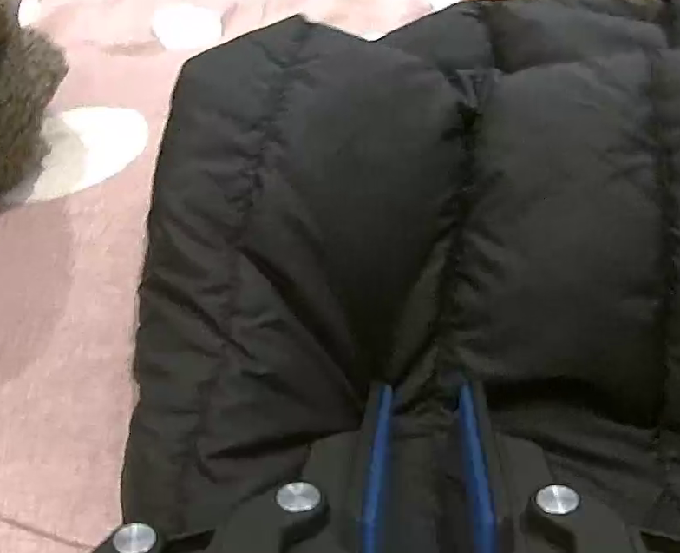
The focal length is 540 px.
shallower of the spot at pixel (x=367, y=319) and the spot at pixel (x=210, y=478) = spot at pixel (x=210, y=478)
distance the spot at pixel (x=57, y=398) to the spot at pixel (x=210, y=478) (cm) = 6.2
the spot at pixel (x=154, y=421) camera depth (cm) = 11.0
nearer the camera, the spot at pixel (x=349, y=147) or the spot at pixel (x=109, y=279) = spot at pixel (x=349, y=147)
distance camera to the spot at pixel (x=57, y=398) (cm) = 13.5
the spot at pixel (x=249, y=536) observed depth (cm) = 6.8
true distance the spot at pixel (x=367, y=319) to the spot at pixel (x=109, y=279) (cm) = 8.9
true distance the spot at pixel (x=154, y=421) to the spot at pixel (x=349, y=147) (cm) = 7.9
